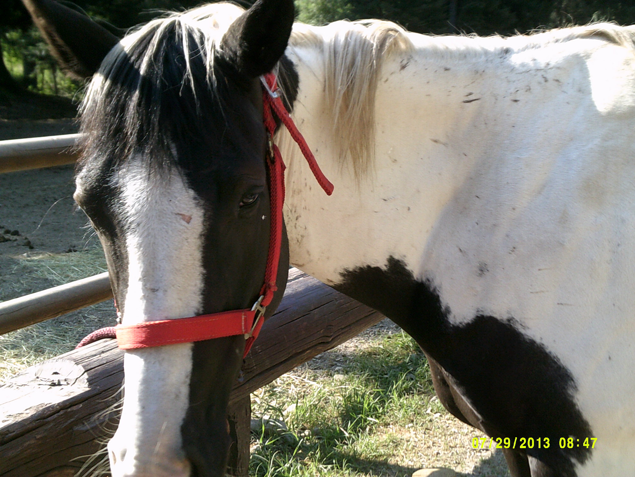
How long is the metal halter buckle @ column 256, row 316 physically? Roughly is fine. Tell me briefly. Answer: About 7 centimetres.
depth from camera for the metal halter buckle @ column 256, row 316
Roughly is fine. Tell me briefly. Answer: 109 centimetres or so.
